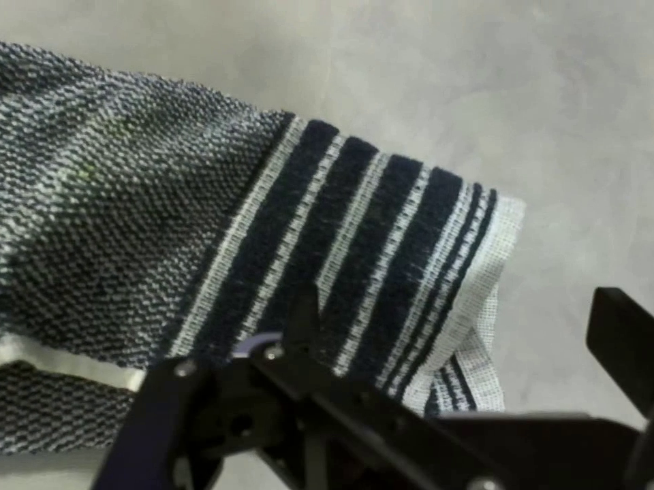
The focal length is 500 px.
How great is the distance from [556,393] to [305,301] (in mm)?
181

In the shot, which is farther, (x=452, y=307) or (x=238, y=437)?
(x=452, y=307)

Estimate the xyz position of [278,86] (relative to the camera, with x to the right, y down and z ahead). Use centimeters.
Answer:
(-2.3, -7.7, 24.5)

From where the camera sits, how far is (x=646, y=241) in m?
0.302

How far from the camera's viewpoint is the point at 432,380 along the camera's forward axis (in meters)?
0.214

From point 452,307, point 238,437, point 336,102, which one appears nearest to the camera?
point 238,437

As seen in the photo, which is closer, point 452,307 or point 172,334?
point 172,334

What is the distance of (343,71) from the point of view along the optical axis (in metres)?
0.259

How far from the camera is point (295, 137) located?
0.212m

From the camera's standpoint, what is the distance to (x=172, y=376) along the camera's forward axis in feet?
0.349

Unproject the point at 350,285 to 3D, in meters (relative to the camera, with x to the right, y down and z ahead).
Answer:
(0.010, 0.017, 0.203)

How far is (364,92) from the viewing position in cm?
26.0

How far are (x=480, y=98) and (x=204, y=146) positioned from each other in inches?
6.68

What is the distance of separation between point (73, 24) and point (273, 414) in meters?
0.194

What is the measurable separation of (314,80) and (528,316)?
0.167 m

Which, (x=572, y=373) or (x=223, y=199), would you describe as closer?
(x=223, y=199)

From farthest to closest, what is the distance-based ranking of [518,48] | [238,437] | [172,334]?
[518,48]
[172,334]
[238,437]

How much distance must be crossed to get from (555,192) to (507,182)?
35 mm

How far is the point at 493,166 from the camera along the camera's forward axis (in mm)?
276

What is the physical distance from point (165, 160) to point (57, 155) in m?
0.035

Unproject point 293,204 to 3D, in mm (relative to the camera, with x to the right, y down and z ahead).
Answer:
(-13, -16, 204)

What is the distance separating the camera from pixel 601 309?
0.484ft

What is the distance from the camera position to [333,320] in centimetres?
20.1
